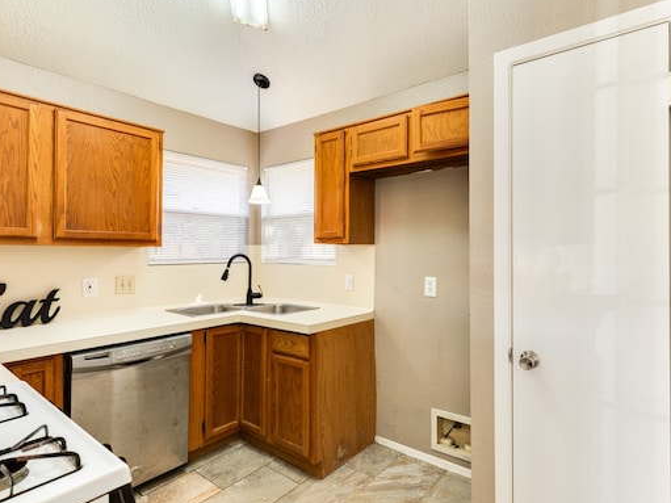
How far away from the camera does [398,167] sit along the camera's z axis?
2330 millimetres

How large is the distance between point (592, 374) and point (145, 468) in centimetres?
222

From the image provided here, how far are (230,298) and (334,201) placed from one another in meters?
1.39

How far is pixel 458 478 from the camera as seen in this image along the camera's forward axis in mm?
2210

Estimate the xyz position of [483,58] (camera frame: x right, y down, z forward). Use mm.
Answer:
(592, -768, 1458)

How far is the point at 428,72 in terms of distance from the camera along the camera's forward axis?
91.7 inches

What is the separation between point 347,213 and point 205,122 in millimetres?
1506

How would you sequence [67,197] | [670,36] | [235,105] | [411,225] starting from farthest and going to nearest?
[235,105], [411,225], [67,197], [670,36]

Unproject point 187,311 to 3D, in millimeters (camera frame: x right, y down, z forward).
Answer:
(-1114, 455, 2823)

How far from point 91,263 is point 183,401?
111cm

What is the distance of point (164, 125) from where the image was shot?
282 centimetres

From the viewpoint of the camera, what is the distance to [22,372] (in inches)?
66.1

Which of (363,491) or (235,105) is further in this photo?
(235,105)

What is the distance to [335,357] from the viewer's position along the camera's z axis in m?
2.34

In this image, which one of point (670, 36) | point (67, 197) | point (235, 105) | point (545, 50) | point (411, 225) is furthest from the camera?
point (235, 105)

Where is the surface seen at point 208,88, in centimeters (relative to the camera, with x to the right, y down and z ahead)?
(-95, -122, 279)

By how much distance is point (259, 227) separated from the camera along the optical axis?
3.46 metres

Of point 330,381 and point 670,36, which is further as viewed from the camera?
point 330,381

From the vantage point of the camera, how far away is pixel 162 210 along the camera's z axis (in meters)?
2.59

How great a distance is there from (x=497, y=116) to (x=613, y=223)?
1.86ft

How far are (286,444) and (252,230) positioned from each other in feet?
6.09

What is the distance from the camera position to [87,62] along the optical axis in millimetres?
2321
